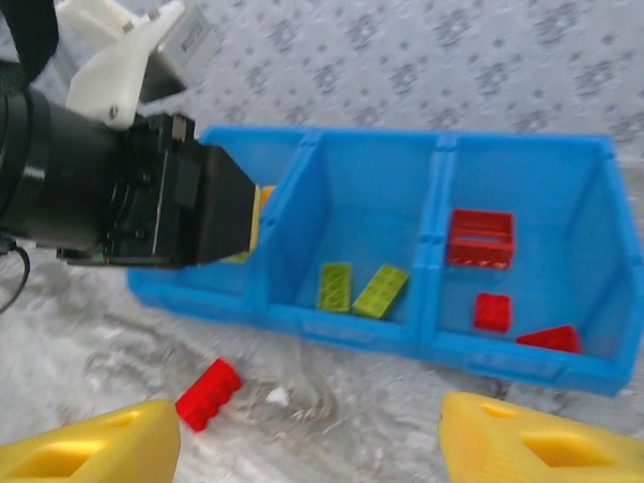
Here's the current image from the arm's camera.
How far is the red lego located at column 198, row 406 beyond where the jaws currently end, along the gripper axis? 8.2 in
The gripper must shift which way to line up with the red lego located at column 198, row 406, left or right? left
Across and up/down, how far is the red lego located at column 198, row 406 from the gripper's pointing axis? left: 3.7 in and down: 8.1 in
